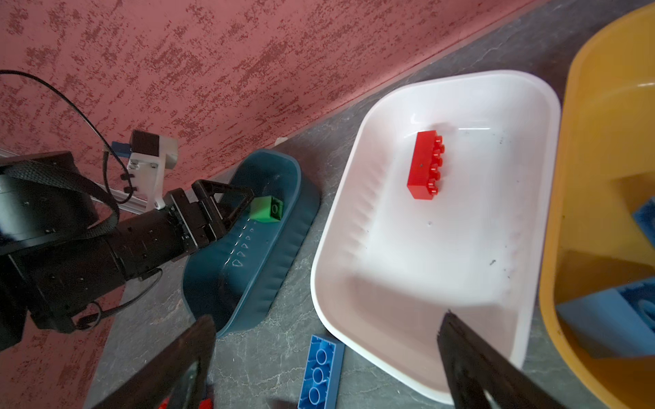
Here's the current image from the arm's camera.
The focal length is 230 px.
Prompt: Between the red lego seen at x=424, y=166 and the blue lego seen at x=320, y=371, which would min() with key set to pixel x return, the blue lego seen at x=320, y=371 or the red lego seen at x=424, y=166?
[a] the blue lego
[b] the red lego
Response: [a]

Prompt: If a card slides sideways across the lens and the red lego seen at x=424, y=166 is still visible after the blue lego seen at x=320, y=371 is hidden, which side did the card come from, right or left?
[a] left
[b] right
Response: [a]

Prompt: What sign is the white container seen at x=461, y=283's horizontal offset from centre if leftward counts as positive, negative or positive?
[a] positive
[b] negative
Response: [b]

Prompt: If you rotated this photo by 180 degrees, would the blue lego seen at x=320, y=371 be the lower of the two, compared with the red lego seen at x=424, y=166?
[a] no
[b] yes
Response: [a]

